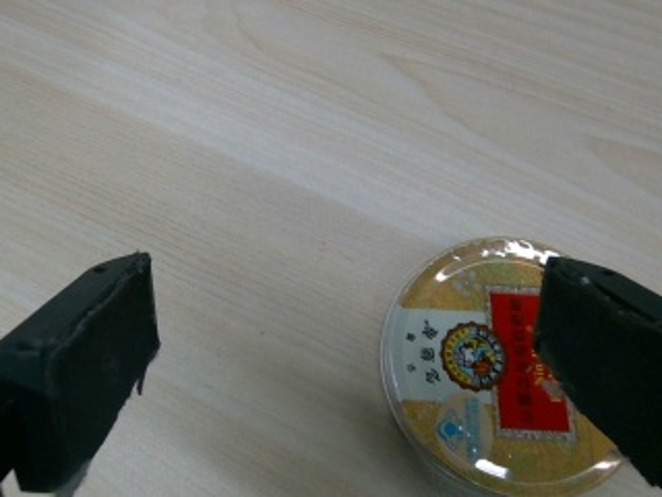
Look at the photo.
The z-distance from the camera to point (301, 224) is 16.0 cm.
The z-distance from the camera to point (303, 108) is 17.7 cm.
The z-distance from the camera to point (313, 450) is 13.6 cm.
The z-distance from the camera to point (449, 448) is 11.7 cm.
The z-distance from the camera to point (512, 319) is 12.8 cm.
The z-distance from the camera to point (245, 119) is 17.4 cm.
